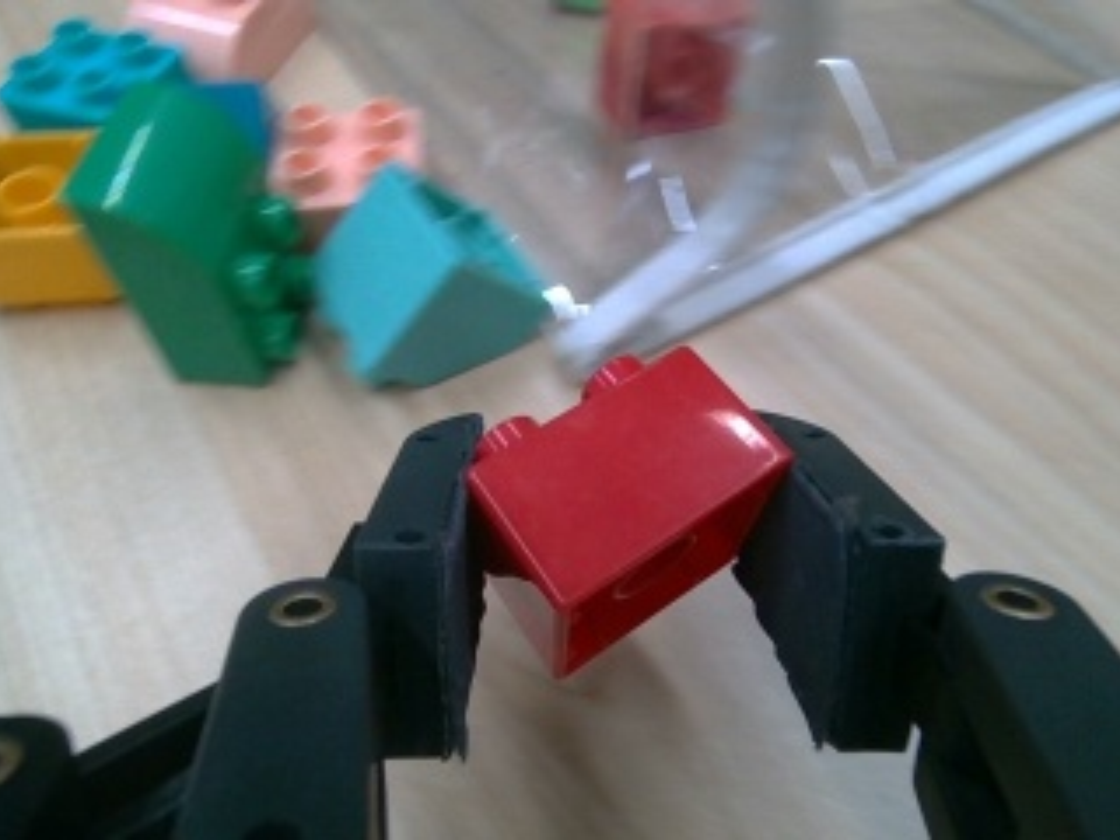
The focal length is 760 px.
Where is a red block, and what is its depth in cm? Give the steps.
Location: (673, 40)
Endpoints: (603, 68), (736, 68)
Apparent span = 736 − 603 = 133 px
Physical span ≈ 3.4 cm
Distance from the camera = focal length × physical span / apparent span = 760 × 3.4 / 133 = 19.4 cm
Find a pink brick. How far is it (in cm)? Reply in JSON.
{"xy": [334, 148], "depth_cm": 16.6}
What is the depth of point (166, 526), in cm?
13.7
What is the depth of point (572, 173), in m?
0.193
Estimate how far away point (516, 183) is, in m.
0.190
